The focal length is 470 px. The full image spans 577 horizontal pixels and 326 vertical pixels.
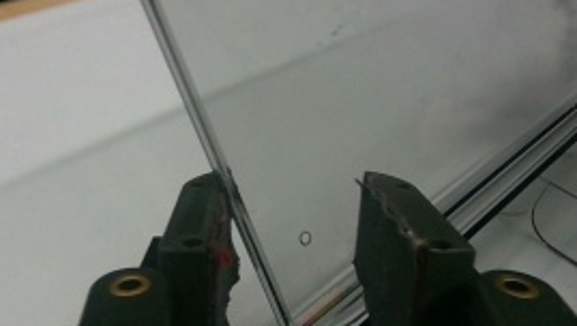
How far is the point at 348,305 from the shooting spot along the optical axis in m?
0.101

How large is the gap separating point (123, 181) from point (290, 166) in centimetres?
11.4

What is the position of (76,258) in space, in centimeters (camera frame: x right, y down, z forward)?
(-7.6, 3.4, 16.0)

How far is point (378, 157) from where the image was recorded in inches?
4.64

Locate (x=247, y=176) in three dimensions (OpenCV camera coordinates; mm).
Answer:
(-9, 3, 96)

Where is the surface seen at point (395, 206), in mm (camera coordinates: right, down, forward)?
(19, 8, 86)

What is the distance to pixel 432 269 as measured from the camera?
7.1 cm

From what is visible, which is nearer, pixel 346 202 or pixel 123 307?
pixel 123 307

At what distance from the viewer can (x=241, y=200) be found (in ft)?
0.310

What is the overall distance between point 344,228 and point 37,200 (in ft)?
0.440

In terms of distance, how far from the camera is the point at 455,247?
2.82 inches

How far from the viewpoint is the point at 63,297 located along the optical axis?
5.83 inches

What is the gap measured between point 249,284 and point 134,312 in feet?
0.328

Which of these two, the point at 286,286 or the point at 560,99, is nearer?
the point at 286,286

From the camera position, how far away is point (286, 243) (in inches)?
3.88

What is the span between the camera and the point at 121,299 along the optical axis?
6.4 cm

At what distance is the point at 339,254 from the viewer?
0.105 meters

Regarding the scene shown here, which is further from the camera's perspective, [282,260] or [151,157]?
[151,157]

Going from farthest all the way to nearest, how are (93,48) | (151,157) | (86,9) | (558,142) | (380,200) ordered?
(86,9)
(93,48)
(151,157)
(558,142)
(380,200)

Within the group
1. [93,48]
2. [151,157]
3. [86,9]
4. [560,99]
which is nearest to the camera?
[560,99]

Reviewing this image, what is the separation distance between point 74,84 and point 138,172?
8.0 cm

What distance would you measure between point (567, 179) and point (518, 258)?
5.9 cm

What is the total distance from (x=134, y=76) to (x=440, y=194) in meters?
0.182
